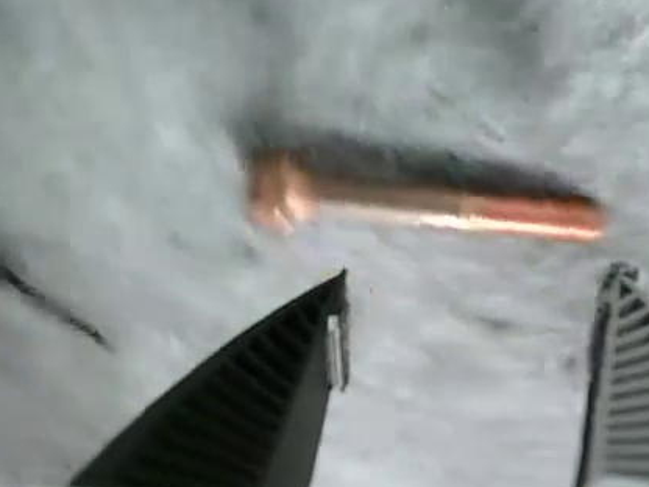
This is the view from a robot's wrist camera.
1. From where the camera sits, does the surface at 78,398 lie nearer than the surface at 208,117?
No.
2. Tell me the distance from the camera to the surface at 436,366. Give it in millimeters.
180 mm.
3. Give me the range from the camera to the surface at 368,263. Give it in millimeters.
163 mm.
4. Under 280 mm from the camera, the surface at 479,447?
Yes.
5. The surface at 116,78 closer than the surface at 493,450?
Yes.
